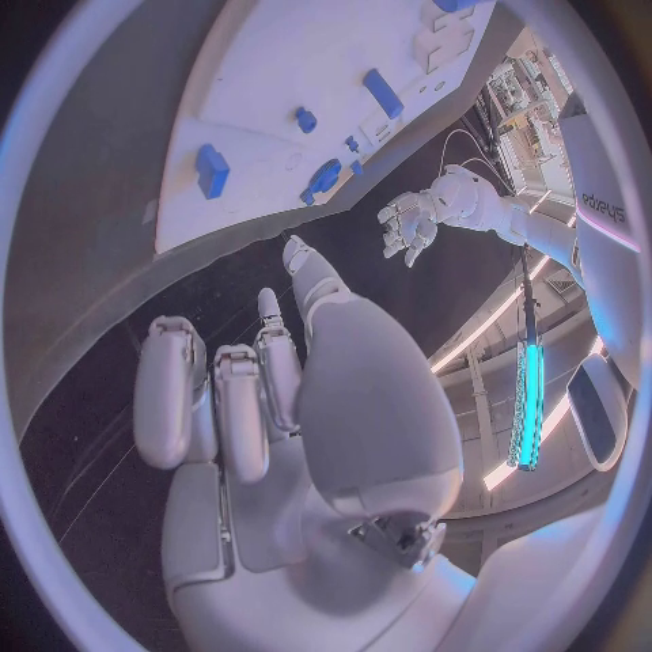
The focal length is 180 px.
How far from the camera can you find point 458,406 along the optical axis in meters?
2.212

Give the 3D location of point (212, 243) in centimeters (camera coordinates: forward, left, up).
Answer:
(20.9, 14.1, 8.7)

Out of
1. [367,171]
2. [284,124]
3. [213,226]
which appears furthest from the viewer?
[367,171]

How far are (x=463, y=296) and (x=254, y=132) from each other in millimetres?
1441

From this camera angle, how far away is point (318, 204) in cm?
40.8

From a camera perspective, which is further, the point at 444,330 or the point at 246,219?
the point at 444,330

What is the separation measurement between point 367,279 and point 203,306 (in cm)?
88.4

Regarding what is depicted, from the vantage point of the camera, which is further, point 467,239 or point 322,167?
point 467,239

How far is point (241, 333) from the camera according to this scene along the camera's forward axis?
2.341ft

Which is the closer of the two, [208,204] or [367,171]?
[208,204]

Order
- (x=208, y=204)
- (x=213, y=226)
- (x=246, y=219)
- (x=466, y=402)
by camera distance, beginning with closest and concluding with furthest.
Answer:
(x=208, y=204) → (x=213, y=226) → (x=246, y=219) → (x=466, y=402)

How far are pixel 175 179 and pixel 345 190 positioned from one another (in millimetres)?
474

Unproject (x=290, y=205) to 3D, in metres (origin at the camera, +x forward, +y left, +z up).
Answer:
(0.291, 0.052, 0.167)

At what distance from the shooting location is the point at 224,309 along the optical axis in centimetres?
66.8

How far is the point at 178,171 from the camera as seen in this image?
83 millimetres

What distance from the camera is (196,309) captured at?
59.1 cm

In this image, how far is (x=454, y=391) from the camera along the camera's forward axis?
234.2cm

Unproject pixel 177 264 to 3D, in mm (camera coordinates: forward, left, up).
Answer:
(172, 167, 58)

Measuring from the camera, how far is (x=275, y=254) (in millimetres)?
826

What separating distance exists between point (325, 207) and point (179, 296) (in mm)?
555

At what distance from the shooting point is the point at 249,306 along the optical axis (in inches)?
29.14

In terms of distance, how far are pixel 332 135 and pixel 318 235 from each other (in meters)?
0.808

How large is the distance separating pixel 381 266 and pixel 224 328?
888mm
